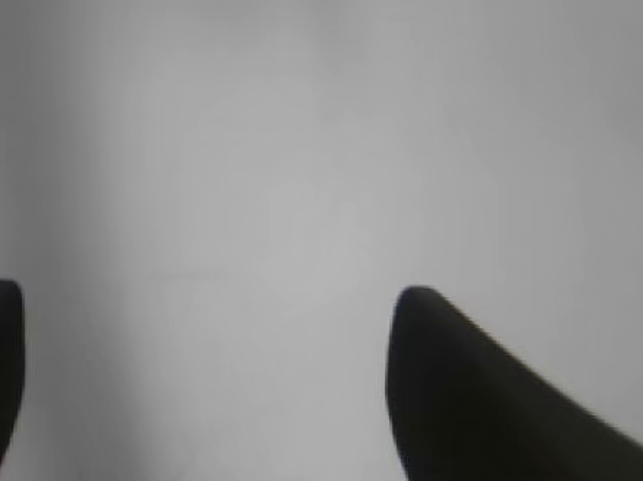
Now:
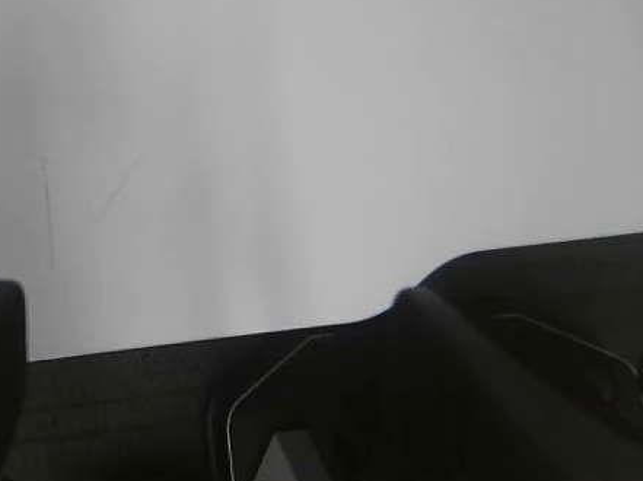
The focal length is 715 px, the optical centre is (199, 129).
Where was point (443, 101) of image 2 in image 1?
hidden
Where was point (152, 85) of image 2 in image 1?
[186, 397]
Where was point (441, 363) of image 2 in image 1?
on the gripper
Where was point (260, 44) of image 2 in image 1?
[303, 357]
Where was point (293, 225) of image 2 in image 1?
out of view
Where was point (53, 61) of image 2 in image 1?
[81, 372]
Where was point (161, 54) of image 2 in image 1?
[195, 365]
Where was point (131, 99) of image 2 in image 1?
[165, 411]
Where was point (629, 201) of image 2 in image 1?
out of view
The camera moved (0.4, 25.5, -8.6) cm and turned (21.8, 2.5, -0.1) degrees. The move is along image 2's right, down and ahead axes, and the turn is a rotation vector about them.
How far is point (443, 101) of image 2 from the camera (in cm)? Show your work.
Same point in image 1: hidden, so can't triangulate
Depth by eye ~ 34.2 cm
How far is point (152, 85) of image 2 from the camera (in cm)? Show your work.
Same point in image 1: (186, 397)
Lens distortion: small
With the camera's turn undone = (186, 397) rotated by (-21.8, -2.5, 0.1) degrees = (146, 782)
Parallax in y = 782 - 85 = 697 px
Pixels from centre = 782 - 129 = 653 px
Depth = (focal length * move down - pixels from centre * move ahead) / parallax = (715 * 25.5 - 653 * (-8.6)) / 697 = (18232.5 - (-5615.8)) / 697 = 23848.3 / 697 = 34.2 cm
